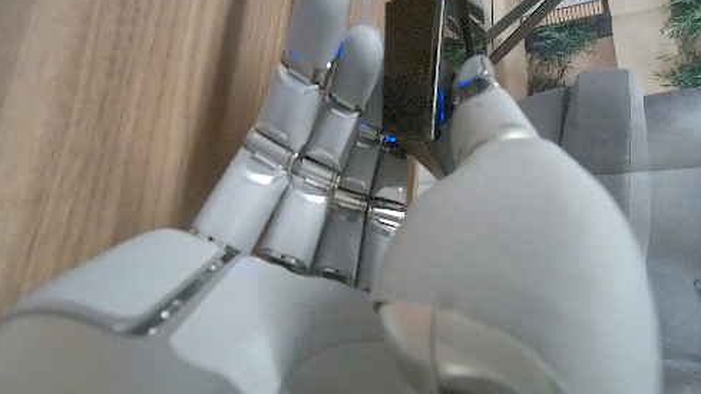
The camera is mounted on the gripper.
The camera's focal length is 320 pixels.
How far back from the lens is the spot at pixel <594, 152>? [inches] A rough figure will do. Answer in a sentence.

The camera sees the spot at pixel <594, 152> at a depth of 18 in.

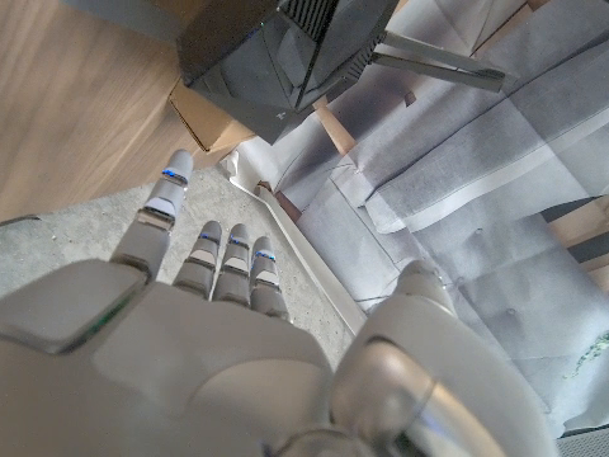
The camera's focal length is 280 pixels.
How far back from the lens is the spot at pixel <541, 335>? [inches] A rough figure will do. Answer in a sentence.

The camera sees the spot at pixel <541, 335> at a depth of 23 in.

